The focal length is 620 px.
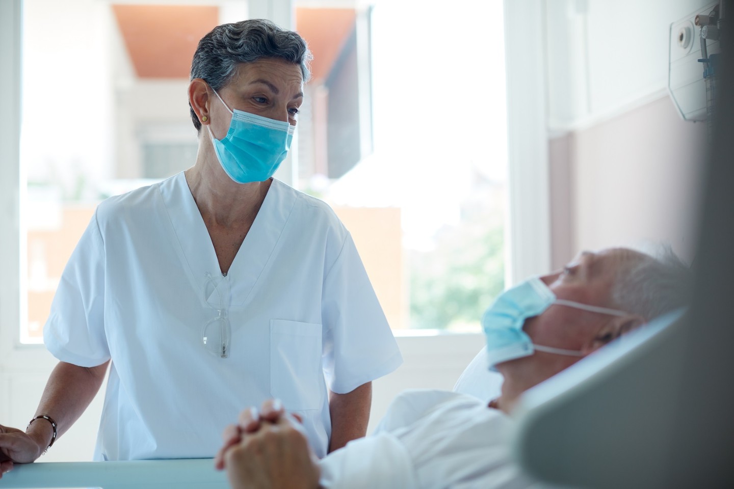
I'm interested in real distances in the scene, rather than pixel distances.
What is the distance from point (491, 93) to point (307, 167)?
0.86 m

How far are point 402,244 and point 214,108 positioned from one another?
1.30 m

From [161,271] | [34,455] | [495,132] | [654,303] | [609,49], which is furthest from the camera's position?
[495,132]

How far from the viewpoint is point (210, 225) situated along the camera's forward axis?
4.78 feet

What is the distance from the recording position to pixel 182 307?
1.36 m

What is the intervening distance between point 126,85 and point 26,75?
1.23 ft

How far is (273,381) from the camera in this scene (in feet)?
4.44

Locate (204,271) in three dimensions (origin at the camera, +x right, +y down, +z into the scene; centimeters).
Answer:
(-36, 6, 139)

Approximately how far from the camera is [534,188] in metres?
2.58

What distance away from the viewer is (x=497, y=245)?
108 inches

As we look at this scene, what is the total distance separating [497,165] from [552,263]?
49 centimetres

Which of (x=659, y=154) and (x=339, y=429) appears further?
(x=659, y=154)

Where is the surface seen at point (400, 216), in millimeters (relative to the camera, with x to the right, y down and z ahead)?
(141, -119, 2625)

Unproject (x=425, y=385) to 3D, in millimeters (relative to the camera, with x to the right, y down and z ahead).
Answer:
(231, 561, 2463)

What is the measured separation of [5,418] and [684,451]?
2523 millimetres

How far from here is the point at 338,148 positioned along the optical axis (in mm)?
2623

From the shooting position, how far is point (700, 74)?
63.0 inches

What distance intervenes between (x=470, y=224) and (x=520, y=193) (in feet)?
0.93

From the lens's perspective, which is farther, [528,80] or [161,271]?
[528,80]

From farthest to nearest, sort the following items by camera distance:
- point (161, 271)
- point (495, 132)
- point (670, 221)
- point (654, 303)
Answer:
point (495, 132) > point (670, 221) > point (161, 271) > point (654, 303)

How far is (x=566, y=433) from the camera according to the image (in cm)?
43

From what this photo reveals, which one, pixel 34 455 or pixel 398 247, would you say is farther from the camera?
pixel 398 247

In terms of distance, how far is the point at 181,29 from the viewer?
2.55m
